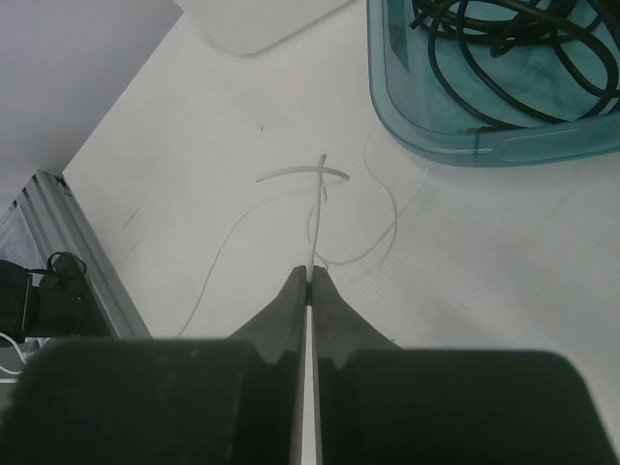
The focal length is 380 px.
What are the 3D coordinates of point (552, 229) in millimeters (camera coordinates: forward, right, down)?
(296, 191, -7)

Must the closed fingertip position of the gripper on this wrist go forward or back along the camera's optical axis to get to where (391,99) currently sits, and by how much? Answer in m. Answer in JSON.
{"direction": "forward", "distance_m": 0.144}

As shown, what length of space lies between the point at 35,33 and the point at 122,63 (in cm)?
12.4

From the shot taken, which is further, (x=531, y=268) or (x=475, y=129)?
(x=475, y=129)

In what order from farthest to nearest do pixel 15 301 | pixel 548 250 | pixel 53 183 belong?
pixel 53 183
pixel 15 301
pixel 548 250

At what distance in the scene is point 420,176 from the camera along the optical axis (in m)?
0.354

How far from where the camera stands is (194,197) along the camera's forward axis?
476mm

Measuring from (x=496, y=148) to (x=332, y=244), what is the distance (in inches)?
6.84

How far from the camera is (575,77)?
0.288 m

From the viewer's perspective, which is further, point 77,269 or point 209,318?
point 77,269

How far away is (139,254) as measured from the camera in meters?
0.493

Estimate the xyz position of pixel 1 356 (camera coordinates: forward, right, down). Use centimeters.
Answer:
(51.3, -42.4, 16.2)

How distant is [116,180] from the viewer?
556 millimetres

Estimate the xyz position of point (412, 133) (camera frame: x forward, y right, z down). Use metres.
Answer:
(0.280, 0.075, -0.078)

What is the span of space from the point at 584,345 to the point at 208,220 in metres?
0.383

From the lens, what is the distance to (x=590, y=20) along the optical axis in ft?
1.053

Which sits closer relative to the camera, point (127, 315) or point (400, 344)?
point (400, 344)

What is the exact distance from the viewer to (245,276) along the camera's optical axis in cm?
41.0

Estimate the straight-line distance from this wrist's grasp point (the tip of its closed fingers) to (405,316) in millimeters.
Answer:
202

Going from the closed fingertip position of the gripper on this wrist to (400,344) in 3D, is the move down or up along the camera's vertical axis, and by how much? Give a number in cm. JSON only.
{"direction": "down", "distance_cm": 7.4}

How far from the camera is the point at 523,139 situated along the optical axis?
0.807 ft

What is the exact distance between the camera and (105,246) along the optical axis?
0.529 m

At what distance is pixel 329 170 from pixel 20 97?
52.5cm

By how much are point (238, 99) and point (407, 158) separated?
245 millimetres

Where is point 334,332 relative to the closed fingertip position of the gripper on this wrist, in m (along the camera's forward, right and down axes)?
(-0.065, 0.007, 0.004)

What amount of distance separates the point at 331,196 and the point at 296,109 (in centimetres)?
12.4

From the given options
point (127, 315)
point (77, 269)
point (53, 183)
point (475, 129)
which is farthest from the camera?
point (53, 183)
